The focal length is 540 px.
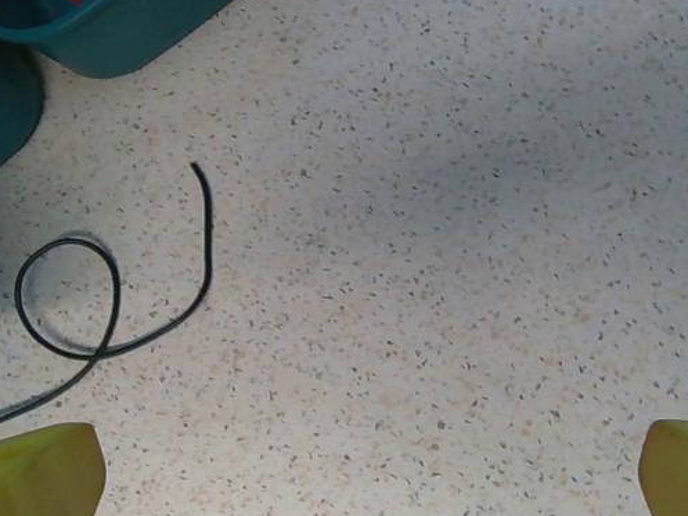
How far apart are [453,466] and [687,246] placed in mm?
144

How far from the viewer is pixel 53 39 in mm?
271

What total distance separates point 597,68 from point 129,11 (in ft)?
0.784

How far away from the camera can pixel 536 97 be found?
10.51 inches

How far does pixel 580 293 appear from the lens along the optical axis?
0.798ft

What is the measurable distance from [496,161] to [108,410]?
237 millimetres

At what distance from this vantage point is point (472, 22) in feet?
0.931

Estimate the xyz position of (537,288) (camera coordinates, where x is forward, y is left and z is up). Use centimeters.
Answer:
(24.8, -9.0, -1.4)

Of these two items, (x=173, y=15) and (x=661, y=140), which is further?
(x=173, y=15)

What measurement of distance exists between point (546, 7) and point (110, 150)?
25.7 centimetres

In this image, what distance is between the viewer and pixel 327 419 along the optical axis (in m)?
0.259

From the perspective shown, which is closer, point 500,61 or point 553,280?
point 553,280

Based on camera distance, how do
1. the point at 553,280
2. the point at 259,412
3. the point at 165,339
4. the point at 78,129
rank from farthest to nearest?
the point at 78,129 > the point at 165,339 > the point at 259,412 > the point at 553,280

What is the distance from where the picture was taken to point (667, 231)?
0.786 ft

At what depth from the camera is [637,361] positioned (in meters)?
0.232

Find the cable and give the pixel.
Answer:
(209, 249)

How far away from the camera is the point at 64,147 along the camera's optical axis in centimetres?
33.1

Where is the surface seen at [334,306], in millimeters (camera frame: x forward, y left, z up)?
(270, 5, -24)
